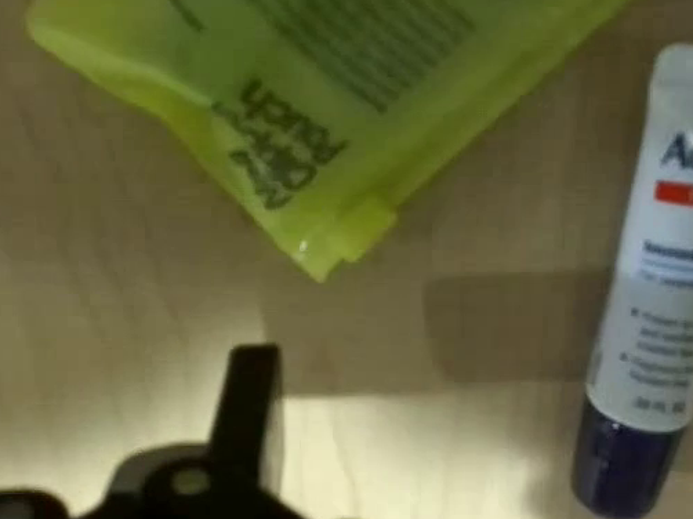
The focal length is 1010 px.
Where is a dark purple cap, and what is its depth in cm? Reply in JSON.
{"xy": [626, 453], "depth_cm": 17.4}
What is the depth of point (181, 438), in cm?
19.2
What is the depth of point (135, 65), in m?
0.142
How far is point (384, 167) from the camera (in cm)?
15.9
